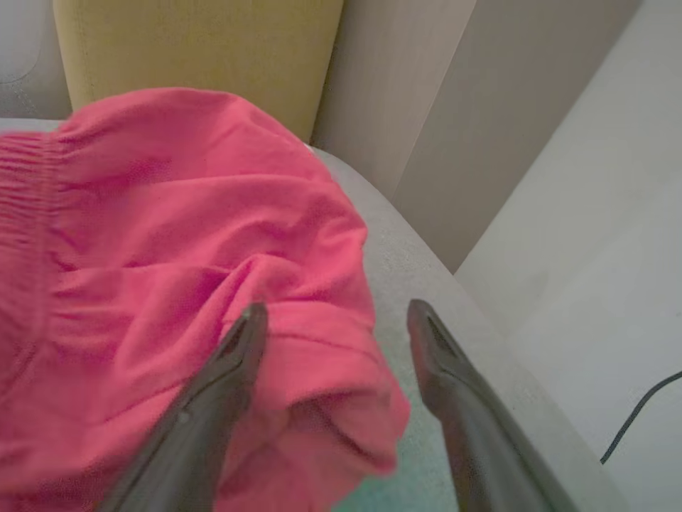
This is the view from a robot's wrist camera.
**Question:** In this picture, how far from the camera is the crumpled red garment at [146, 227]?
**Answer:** The estimated depth of the crumpled red garment at [146, 227] from the camera is 12 cm.

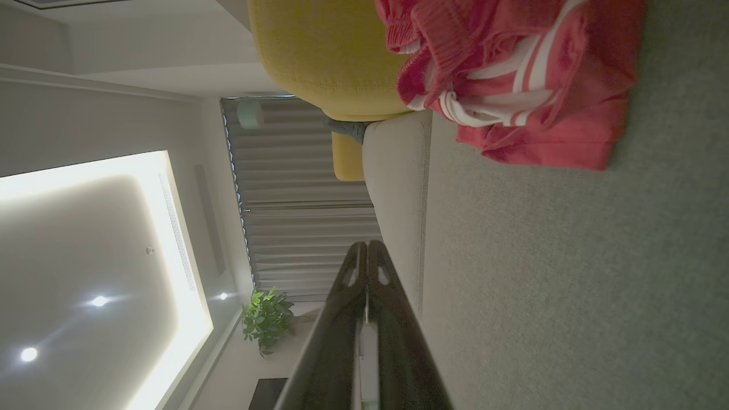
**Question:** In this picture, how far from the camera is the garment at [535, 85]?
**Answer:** The estimated depth of the garment at [535, 85] from the camera is 13 cm.

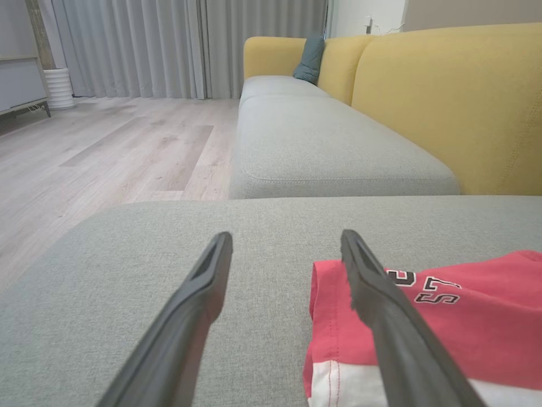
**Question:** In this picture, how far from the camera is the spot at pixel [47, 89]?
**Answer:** The estimated depth of the spot at pixel [47, 89] from the camera is 247 cm.

